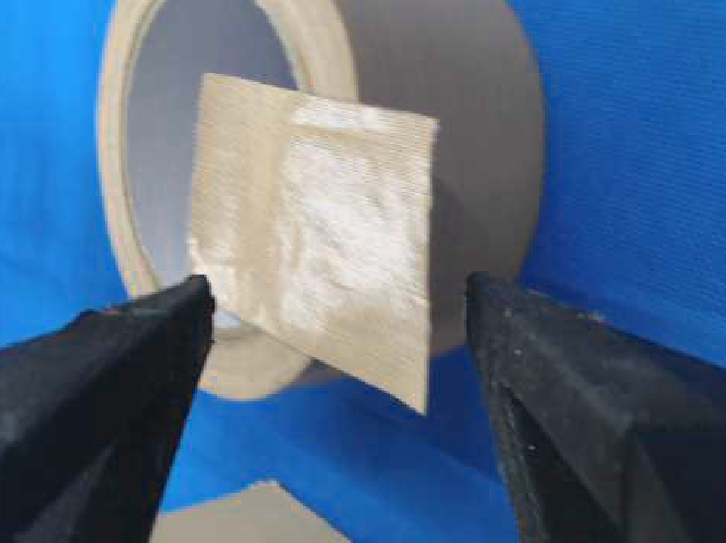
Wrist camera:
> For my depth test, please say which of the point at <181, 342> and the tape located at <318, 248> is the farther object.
The tape located at <318, 248>.
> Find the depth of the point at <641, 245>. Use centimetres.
Approximately 17.8 cm.
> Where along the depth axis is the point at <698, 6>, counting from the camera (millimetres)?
Approximately 163 mm.
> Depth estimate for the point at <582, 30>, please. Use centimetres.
Approximately 18.1 cm.
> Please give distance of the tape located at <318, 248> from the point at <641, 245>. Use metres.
Approximately 0.059 m.
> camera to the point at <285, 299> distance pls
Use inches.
Approximately 6.8 in.
